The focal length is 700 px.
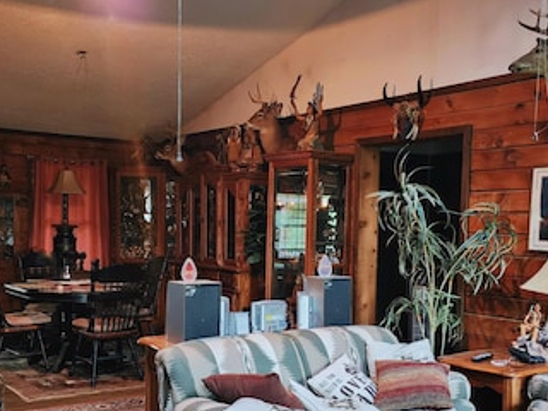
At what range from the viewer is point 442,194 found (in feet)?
20.9

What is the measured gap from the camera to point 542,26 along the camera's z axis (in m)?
4.52

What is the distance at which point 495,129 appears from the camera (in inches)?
187

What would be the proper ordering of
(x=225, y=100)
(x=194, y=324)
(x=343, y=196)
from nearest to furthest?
(x=194, y=324), (x=343, y=196), (x=225, y=100)

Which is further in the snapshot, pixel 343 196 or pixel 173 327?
pixel 343 196

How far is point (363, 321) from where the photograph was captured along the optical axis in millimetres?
5851

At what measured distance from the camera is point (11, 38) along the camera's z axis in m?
6.10

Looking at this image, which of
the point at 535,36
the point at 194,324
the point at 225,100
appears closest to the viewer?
the point at 194,324

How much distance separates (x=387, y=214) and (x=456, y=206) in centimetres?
105

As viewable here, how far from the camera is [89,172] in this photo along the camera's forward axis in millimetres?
8547

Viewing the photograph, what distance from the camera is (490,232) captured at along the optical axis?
4.43 metres

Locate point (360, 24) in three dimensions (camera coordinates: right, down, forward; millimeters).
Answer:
(723, -1487, 5944)

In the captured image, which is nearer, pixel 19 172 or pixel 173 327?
pixel 173 327

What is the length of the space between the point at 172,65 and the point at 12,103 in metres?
1.74

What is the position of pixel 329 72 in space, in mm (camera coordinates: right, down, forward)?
(491, -1147, 6225)

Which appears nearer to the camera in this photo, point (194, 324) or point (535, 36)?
point (194, 324)

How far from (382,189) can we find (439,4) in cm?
162

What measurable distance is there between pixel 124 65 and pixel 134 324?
2.44 meters

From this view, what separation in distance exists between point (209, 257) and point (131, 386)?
204 cm

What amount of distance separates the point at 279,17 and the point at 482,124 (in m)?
2.24

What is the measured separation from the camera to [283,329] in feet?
13.1

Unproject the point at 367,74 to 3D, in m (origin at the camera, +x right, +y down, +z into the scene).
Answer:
(0.77, -1.06, 5.83)

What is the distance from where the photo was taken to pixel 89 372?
6410 mm
